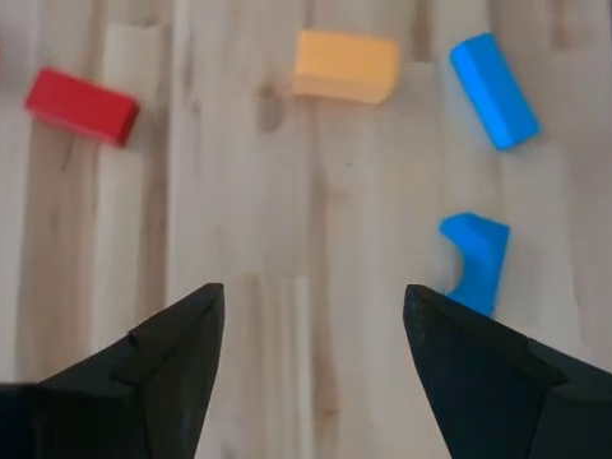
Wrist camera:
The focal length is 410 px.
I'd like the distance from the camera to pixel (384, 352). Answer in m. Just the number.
0.256

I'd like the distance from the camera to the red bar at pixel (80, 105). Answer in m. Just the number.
0.242

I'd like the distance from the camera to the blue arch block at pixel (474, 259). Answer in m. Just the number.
0.255

